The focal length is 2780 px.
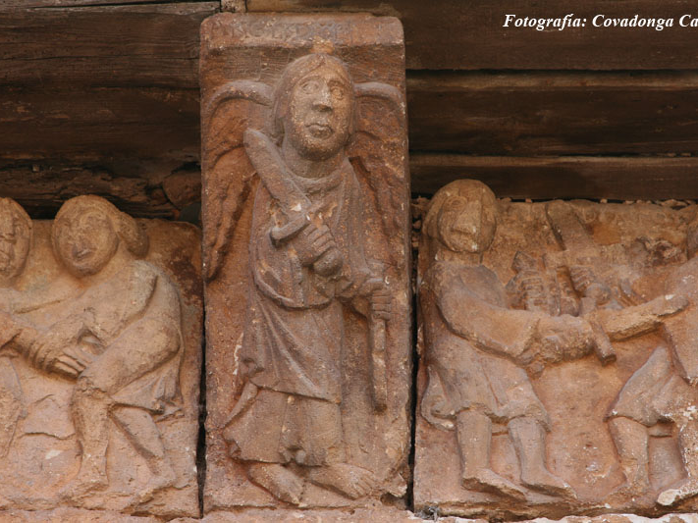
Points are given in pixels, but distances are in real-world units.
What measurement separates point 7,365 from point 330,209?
1.33 metres

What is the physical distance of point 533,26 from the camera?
9.12 meters

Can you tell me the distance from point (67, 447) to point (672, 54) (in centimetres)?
241

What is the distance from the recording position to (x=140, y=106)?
9.73 meters

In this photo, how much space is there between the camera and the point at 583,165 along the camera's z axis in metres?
10.2

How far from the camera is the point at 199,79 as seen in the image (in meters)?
9.06

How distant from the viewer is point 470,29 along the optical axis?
9.15 metres

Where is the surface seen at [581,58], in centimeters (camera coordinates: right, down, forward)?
(78, -68, 937)

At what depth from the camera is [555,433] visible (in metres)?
9.26

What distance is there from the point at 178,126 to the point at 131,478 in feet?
4.88

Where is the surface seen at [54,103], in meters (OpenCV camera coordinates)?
(-1.03, -0.55, 9.71)

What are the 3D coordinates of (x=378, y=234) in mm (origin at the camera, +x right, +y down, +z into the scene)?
(97, -91, 9195)

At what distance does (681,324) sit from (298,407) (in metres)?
1.42

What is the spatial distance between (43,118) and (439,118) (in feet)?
4.60

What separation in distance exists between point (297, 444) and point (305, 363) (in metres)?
0.26

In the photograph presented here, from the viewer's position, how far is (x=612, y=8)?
9.05 m

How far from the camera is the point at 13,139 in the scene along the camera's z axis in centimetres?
1003

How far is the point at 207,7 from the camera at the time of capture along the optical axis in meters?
9.04
